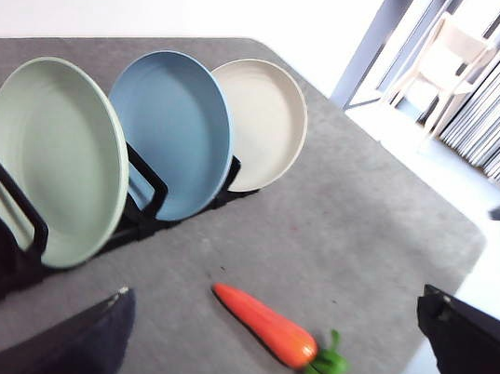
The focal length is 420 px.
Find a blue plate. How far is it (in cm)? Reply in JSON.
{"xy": [169, 103], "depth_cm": 54.0}
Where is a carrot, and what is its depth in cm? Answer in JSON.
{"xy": [287, 340], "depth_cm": 48.2}
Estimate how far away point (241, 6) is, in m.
1.057
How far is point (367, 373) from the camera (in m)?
0.544
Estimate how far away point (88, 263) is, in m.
0.485
